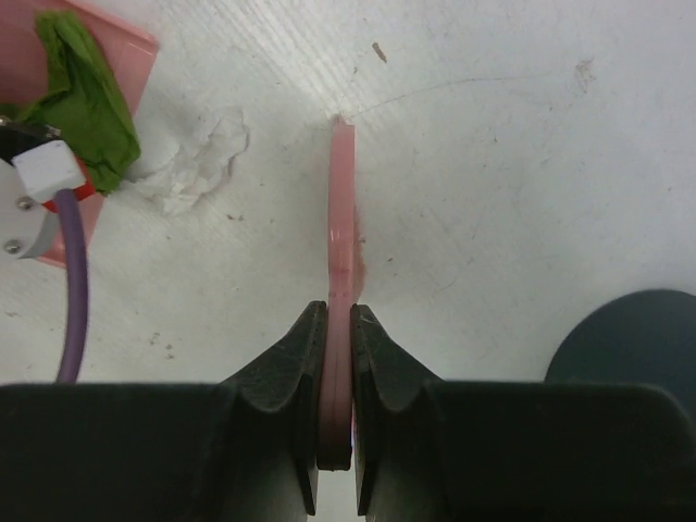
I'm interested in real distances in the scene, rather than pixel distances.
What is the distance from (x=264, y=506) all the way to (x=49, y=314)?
0.293 meters

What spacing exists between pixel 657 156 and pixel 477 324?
166 millimetres

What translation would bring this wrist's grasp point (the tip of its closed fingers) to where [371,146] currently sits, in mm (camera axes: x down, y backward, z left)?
(-88, -113, -19)

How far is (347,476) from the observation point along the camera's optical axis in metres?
0.347

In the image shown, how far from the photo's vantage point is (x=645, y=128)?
279 millimetres

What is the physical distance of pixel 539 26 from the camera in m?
0.251

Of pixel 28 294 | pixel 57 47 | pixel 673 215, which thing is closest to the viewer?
pixel 57 47

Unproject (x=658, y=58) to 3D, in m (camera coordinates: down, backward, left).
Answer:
(-0.126, -0.265, -0.196)

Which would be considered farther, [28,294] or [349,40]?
[28,294]

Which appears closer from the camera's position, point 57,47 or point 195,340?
point 57,47

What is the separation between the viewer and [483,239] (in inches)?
11.50

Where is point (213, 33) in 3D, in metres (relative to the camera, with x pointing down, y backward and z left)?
(-0.124, -0.233, 0.072)

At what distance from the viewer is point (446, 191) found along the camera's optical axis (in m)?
0.278

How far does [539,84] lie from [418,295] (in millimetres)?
155

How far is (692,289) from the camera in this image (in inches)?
12.85

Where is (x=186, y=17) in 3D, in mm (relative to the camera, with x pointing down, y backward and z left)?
(-130, -229, 86)

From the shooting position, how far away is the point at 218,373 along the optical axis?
0.302 m

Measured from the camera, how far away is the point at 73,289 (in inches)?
6.16

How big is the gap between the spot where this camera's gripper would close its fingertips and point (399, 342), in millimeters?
173

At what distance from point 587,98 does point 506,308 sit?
14.9 centimetres

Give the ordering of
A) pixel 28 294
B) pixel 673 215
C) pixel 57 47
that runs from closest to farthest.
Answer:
pixel 57 47 → pixel 28 294 → pixel 673 215

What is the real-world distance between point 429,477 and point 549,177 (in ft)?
0.939

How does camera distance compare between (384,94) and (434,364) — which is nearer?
(384,94)

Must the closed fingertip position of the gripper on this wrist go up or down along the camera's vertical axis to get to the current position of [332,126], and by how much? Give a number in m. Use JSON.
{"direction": "up", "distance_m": 0.098}

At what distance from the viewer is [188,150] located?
0.251 m

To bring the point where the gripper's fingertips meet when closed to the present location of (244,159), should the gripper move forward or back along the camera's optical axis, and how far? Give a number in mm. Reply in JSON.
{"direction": "forward", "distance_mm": 107}

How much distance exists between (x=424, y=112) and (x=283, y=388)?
0.224m
